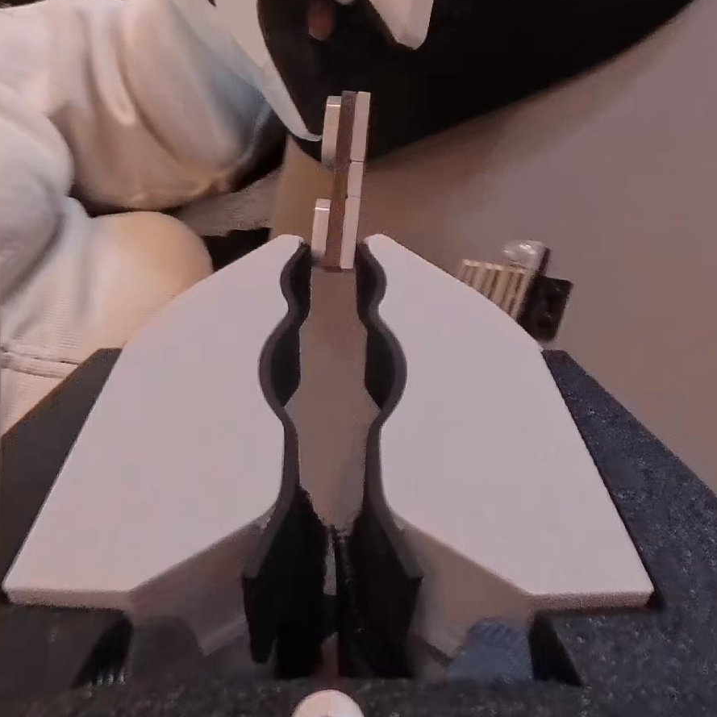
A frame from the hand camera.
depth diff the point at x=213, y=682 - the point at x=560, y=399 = -3.3 cm.
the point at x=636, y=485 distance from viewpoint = 7.9 cm.
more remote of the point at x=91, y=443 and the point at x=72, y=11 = The point at x=72, y=11.
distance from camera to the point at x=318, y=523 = 22.0 cm.
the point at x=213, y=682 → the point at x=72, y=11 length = 40.1 cm.
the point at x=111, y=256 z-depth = 35.8 cm.
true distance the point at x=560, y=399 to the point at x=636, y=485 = 1.5 cm.
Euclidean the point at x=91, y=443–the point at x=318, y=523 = 14.8 cm.
